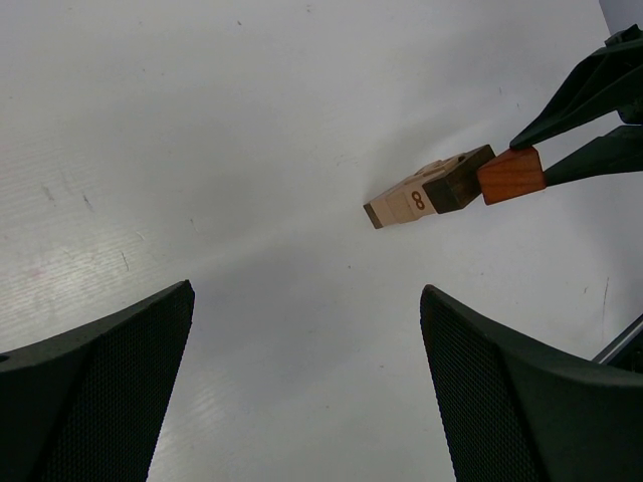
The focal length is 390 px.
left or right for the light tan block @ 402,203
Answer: right
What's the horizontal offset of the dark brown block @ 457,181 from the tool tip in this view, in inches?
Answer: right 4
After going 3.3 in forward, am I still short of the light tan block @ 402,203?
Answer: Yes
